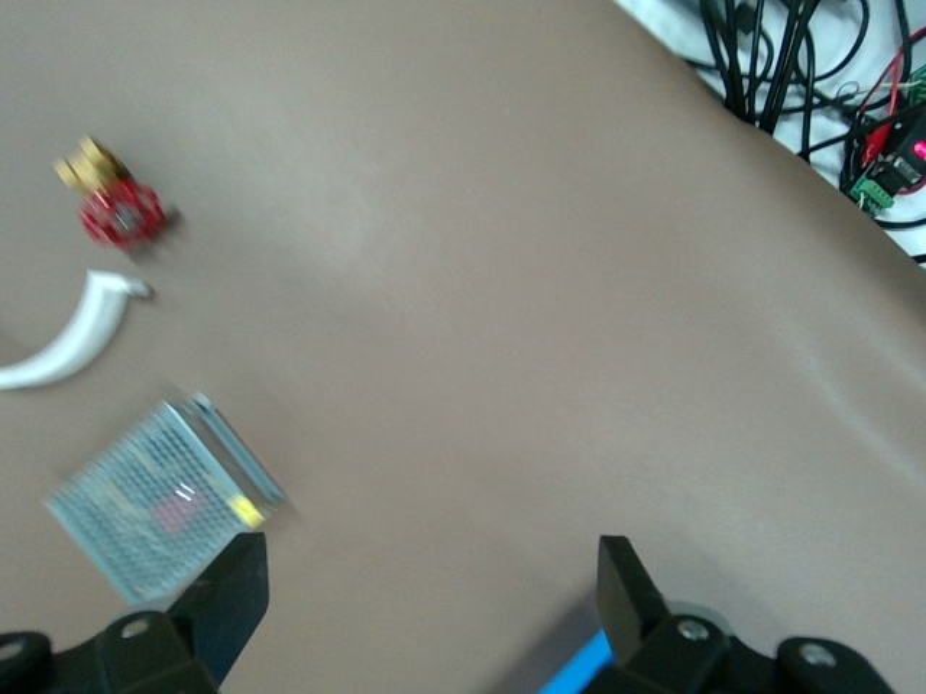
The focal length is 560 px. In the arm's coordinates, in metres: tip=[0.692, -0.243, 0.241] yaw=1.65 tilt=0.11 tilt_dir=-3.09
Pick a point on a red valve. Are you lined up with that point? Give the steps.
Red valve: at (116, 207)
Spot straight below the gripper: (453, 444)
Error right in the picture ≈ -0.222 m
Error up in the picture ≈ 0.166 m
Picture right, in the arm's axes = (cos(yaw), sin(yaw)) = (cos(1.65), sin(1.65)) = (-0.079, 0.997)
Picture up, in the arm's axes = (-sin(yaw), cos(yaw)) = (-0.997, -0.079)
Move = error right · picture right + error up · picture up = -0.222 · (-0.079, 0.997) + 0.166 · (-0.997, -0.079) = (-0.148, -0.234) m
Goal = tip + move = (0.692, -0.243) + (-0.148, -0.234) = (0.544, -0.477) m
Distance to move = √((-0.148)² + (-0.234)²) = 0.277 m
Lined up (within 0.02 m)? 0.277 ≥ 0.02, so no
